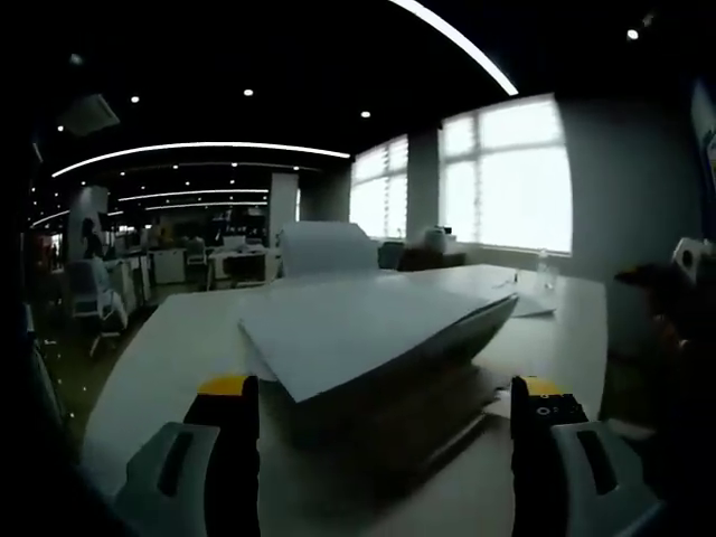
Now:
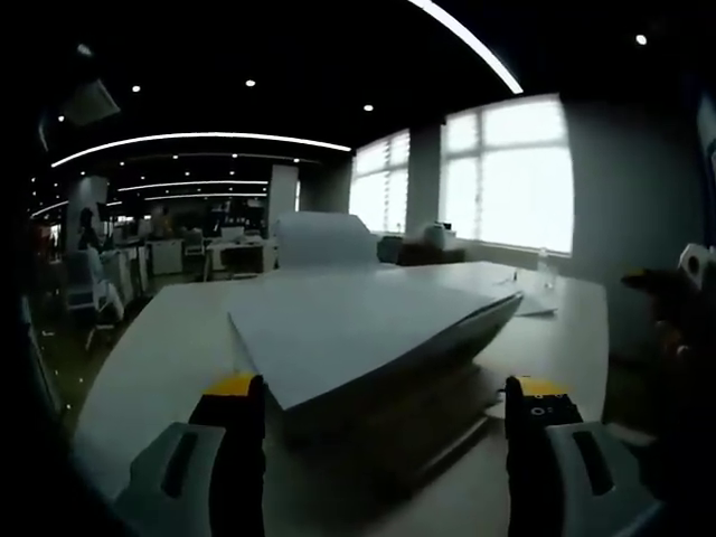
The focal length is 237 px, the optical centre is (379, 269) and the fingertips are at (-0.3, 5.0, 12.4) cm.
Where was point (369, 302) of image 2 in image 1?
[370, 307]
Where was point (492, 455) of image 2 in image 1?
[491, 453]
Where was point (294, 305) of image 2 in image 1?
[301, 312]
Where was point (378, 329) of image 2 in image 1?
[380, 331]
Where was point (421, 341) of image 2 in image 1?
[419, 342]
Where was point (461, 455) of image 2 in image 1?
[458, 453]
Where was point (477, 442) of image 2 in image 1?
[474, 439]
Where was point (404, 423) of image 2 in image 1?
[405, 421]
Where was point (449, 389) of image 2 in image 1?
[447, 389]
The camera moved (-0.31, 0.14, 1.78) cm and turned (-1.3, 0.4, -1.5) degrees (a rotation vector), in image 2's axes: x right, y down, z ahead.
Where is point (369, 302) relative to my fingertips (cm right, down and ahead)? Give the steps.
Match in image 1: (370, 307)
Lens distortion: small
With the camera's turn undone = (370, 307) rotated by (1.3, -0.4, 1.5) degrees = (367, 301)
Parallax in x = 367 - 369 = -2 px, too small to triangulate
Depth: about 27.7 cm
Right of the camera = (x - centre x) * depth / focal length = (369 - 379) * 27.7 / 237 = -1.2 cm
Down from the camera = (y - centre y) * depth / focal length = (302 - 269) * 27.7 / 237 = 3.9 cm
Offset = (right, down, depth) - fingertips = (-1.2, 3.9, 27.7) - (-0.3, 5.0, 12.4) = (-0.9, -1.1, 15.3) cm
Between the fingers? no
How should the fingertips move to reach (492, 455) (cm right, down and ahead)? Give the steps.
Match in image 1: (491, 453)
Lens distortion: too large to triangulate
Depth: about 18.2 cm
Right of the camera: about 12.9 cm
Down from the camera: about 21.2 cm
Offset = (right, down, depth) - fingertips = (12.9, 21.2, 18.2) - (-0.3, 5.0, 12.4) = (13.2, 16.2, 5.8) cm
Between the fingers? no
